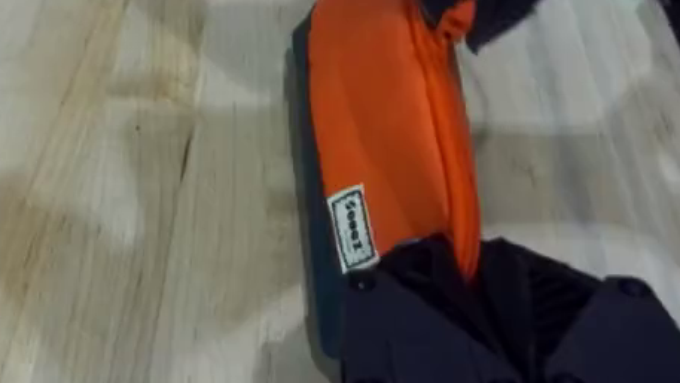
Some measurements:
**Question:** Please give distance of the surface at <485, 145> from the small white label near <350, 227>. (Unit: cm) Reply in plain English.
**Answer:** Between the surface at <485, 145> and the small white label near <350, 227>, the distance is 15.0 cm.

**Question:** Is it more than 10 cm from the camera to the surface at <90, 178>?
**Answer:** yep

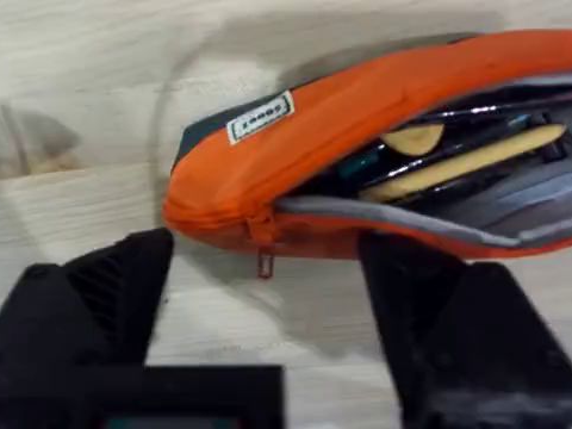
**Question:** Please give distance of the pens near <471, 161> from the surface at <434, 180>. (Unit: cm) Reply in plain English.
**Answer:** Between the pens near <471, 161> and the surface at <434, 180>, the distance is 2.1 cm.

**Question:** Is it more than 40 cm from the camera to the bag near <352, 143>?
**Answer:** nope

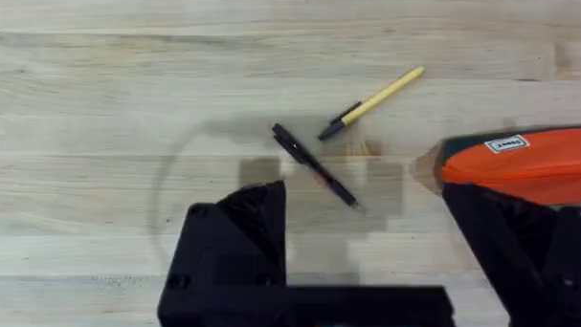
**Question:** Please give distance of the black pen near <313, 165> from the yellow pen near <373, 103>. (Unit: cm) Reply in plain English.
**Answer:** Between the black pen near <313, 165> and the yellow pen near <373, 103>, the distance is 10.0 cm.

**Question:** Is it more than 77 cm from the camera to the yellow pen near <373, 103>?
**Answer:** nope

